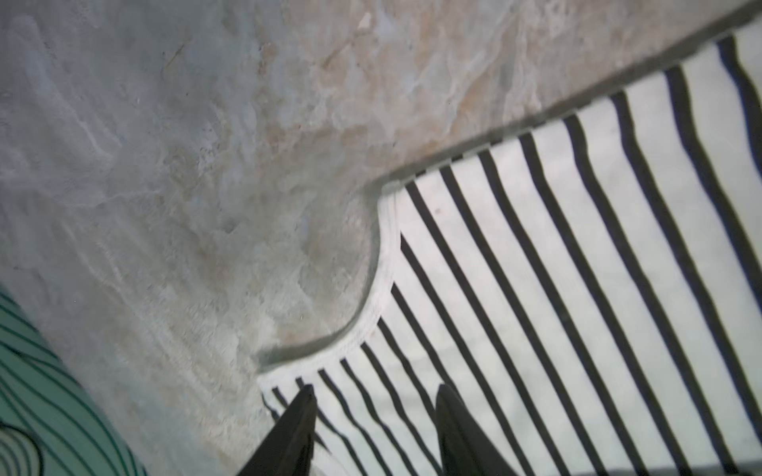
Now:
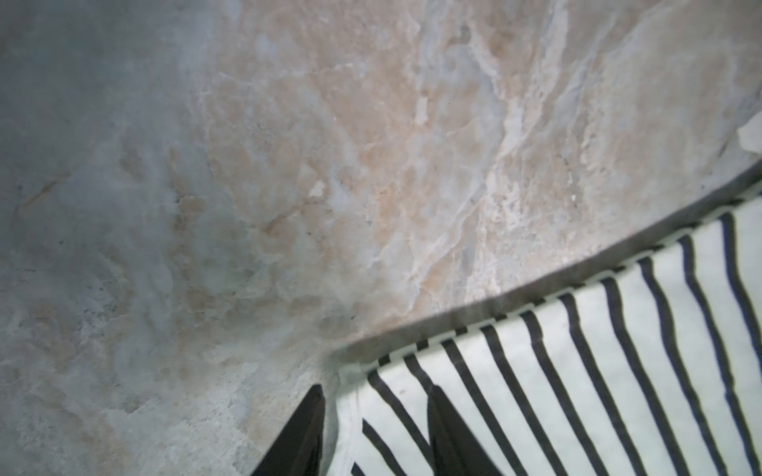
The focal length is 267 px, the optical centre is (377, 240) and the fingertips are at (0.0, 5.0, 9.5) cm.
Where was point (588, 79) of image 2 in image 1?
out of view
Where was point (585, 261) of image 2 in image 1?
[645, 62]
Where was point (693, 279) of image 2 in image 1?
out of view
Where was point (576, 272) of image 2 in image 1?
[632, 77]
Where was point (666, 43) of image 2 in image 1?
out of view
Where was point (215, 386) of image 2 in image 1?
[286, 211]
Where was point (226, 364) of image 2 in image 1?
[293, 191]
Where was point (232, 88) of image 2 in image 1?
out of view
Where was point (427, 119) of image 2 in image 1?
out of view
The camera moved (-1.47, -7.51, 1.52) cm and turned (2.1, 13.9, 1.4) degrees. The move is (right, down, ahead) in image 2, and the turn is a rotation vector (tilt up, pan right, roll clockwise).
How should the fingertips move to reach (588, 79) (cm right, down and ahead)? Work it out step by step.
Same point in image 1: out of view, so can't triangulate
Depth ≈ 10.7 cm
Right of the camera ≈ 8.5 cm
Down from the camera ≈ -6.1 cm
Offset = (right, down, depth) - fingertips = (8.5, -6.1, 10.7) - (0.0, 5.0, 9.5) = (8.5, -11.1, 1.2) cm
Between the fingers? no
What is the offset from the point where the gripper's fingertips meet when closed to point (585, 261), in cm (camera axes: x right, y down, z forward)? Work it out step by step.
Same point in image 1: (645, 62)
Lens distortion: small
With the camera's turn undone = (645, 62) rotated by (-2.1, -13.9, -1.4) degrees = (532, 100)
Shift in y = 100 - 261 = -161 px
Pixels from centre = 100 - 240 = -140 px
Depth = (focal length * move down - pixels from centre * move ahead) / shift = (267 * (-7.51) - (-140) * 1.52) / (-161) = (-2005.17 - (-212.8)) / (-161) = -1792.37 / (-161) = 11.1 cm
Right of the camera = (x - centre x) * depth / focal length = (585 - 377) * 11.1 / 267 = 8.6 cm
Down from the camera = (y - centre y) * depth / focal length = (261 - 240) * 11.1 / 267 = 0.9 cm
Offset = (right, down, depth) - fingertips = (8.6, 0.9, 11.1) - (0.0, 5.0, 9.5) = (8.6, -4.1, 1.6) cm
Between the fingers? no
